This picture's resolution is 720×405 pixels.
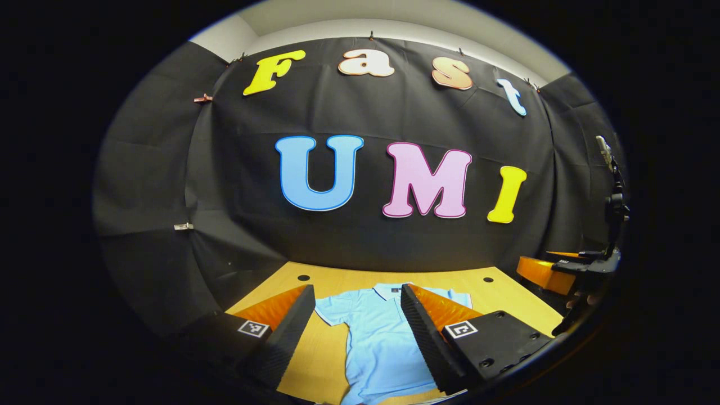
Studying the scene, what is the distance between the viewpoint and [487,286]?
570mm

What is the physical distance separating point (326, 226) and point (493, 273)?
0.842m

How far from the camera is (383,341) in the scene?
13.40 inches

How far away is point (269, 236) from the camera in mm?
704

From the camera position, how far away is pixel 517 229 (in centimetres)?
67.7

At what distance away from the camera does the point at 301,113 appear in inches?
23.85

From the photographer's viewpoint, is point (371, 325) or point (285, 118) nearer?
point (371, 325)

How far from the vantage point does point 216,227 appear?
58.6 cm

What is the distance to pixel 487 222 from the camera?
0.686 m

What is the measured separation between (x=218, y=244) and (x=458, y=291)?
40.15 inches

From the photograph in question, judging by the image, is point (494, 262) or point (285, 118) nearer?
point (285, 118)

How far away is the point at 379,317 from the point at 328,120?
0.787m

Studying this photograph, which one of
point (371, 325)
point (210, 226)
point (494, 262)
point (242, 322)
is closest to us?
point (242, 322)

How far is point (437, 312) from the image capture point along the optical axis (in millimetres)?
94

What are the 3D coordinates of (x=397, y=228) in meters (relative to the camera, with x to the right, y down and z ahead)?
(0.131, 0.098, 0.691)

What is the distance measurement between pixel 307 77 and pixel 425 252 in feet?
3.323

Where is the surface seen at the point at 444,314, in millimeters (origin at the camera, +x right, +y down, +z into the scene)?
(52, 80, 89)

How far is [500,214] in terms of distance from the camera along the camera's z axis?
67.6cm

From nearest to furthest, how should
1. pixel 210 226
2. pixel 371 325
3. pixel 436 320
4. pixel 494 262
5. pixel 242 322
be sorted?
pixel 242 322
pixel 436 320
pixel 371 325
pixel 210 226
pixel 494 262

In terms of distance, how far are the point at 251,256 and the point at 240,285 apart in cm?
18.0

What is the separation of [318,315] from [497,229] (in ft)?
2.791

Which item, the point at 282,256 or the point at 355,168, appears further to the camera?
the point at 282,256

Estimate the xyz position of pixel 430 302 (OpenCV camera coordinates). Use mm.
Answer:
(49, 81, 111)
